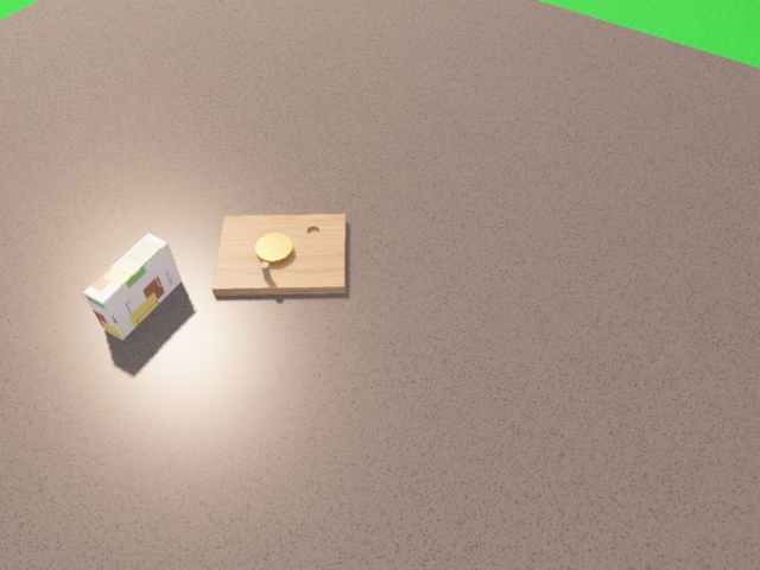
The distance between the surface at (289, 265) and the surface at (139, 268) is 4 in.
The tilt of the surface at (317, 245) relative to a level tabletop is 0 degrees.
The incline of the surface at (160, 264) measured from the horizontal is 90 degrees.
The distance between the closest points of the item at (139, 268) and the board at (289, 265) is 1 in.
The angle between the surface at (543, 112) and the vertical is 90 degrees.
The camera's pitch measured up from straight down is 39 degrees.
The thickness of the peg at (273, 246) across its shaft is 1 in.
